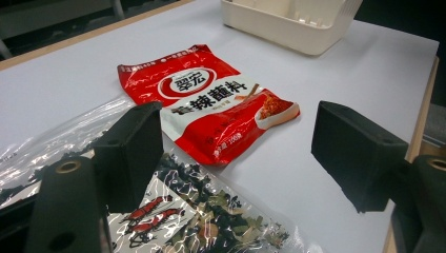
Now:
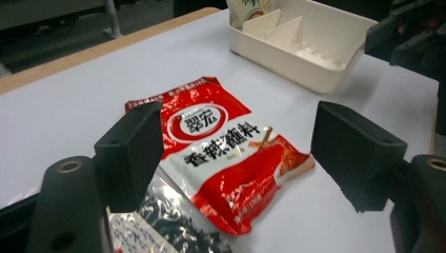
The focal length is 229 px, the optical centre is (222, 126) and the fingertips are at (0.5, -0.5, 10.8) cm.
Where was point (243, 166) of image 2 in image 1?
[226, 112]
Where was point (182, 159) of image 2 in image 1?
[169, 110]
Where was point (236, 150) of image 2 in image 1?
[221, 102]
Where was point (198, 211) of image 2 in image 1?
[180, 148]
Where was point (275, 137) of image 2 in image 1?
[260, 91]
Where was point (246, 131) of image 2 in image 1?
[233, 87]
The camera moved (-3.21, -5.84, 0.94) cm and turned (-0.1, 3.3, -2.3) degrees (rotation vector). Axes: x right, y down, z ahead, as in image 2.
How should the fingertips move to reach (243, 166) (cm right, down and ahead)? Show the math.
In image 1: (226, 112)
Lens distortion: small
Without the rotation = (226, 112) rotated by (0.1, -3.3, 2.3) degrees = (213, 111)
Parallax in y = 111 - 166 = -55 px
Pixels from centre = 111 - 126 = -15 px
Depth = (focal length * move down - pixels from centre * move ahead) / parallax = (229 * (-5.84) - (-15) * 0.94) / (-55) = (-1337.36 - (-14.1)) / (-55) = -1323.26 / (-55) = 24.1 cm
Right of the camera = (x - centre x) * depth / focal length = (243 - 222) * 24.1 / 229 = 2.2 cm
Down from the camera = (y - centre y) * depth / focal length = (166 - 126) * 24.1 / 229 = 4.2 cm
Offset = (right, down, depth) - fingertips = (2.2, 4.2, 24.1) - (0.5, -0.5, 10.8) = (1.7, 4.7, 13.3) cm
Is that point where the fingertips would close? no
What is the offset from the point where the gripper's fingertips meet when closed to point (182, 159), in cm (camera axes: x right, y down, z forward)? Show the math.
In image 1: (169, 110)
Lens distortion: small
Without the rotation = (169, 110) rotated by (0.1, -3.3, 2.3) degrees = (156, 107)
Parallax in y = 107 - 159 = -52 px
Pixels from centre = 107 - 126 = -19 px
Depth = (focal length * move down - pixels from centre * move ahead) / parallax = (229 * (-5.84) - (-19) * 0.94) / (-52) = (-1337.36 - (-17.86)) / (-52) = -1319.5 / (-52) = 25.4 cm
Right of the camera = (x - centre x) * depth / focal length = (182 - 222) * 25.4 / 229 = -4.4 cm
Down from the camera = (y - centre y) * depth / focal length = (159 - 126) * 25.4 / 229 = 3.7 cm
Offset = (right, down, depth) - fingertips = (-4.4, 3.7, 25.4) - (0.5, -0.5, 10.8) = (-4.9, 4.2, 14.6) cm
Is that point where the fingertips would close? no
